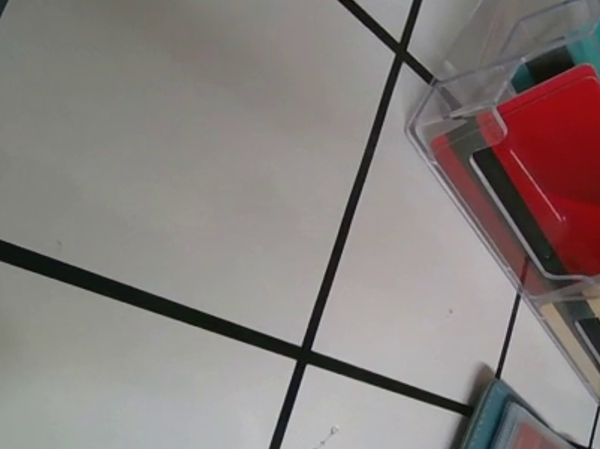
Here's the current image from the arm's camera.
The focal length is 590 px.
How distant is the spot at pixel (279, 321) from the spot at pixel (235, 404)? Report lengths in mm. Straight line: 25 mm.
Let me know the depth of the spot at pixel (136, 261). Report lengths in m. Its depth is about 0.138 m.
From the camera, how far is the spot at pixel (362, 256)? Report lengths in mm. The spot at pixel (362, 256) sits about 181 mm away.
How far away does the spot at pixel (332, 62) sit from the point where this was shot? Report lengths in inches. Roughly 6.8 in from the viewpoint.
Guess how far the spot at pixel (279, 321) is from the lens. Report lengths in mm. The camera is 162 mm from the spot at pixel (279, 321).
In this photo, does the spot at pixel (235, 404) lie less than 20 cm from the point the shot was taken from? Yes.
